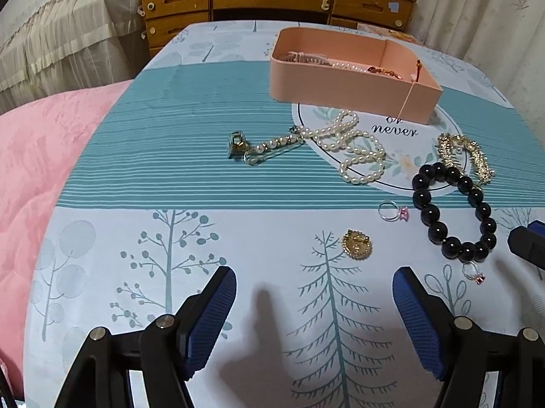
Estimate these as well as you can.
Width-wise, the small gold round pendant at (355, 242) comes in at 21 mm.
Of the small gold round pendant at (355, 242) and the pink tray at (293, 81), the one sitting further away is the pink tray.
